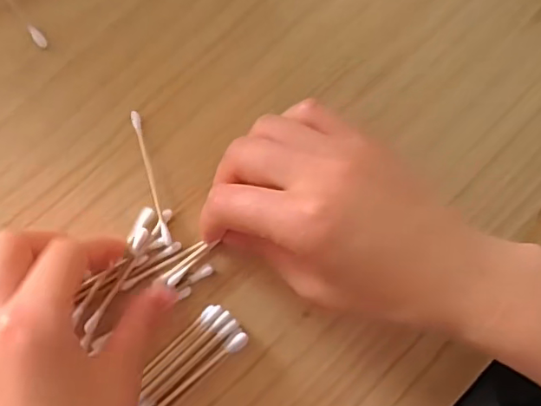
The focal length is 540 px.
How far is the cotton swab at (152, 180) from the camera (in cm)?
27.9
